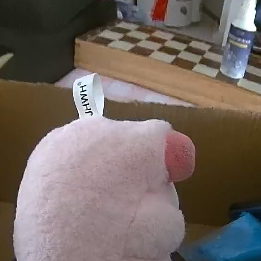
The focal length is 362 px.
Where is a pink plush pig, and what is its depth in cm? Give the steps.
Location: (99, 227)
Edges: (15, 207), (185, 231)
Size in pixels = √((185 - 15)² + (231 - 207)²) = 172 px
Actual size ≈ 6.0 cm
Depth = focal length · actual size / size in pixels = 362 · 6.0 / 172 = 12.6 cm
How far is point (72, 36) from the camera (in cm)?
50.9
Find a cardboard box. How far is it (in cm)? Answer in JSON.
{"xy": [234, 169], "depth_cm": 25.3}
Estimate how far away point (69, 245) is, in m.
0.114
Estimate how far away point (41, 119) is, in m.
0.244
